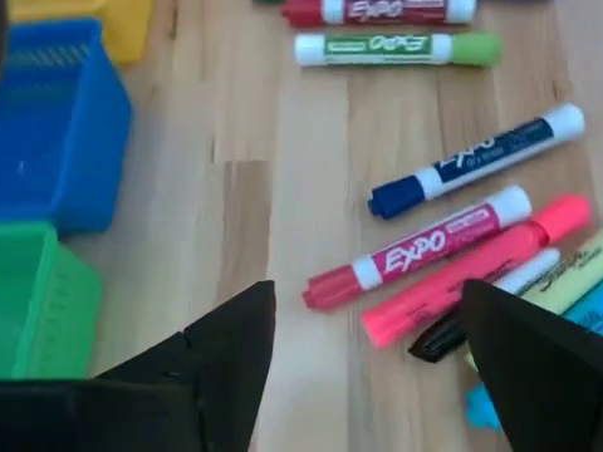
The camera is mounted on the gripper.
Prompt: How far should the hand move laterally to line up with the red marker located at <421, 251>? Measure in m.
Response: 0.031 m to the right

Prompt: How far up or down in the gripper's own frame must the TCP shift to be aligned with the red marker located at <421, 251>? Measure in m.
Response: 0.022 m down

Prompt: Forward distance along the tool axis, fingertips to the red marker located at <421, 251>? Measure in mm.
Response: 85 mm

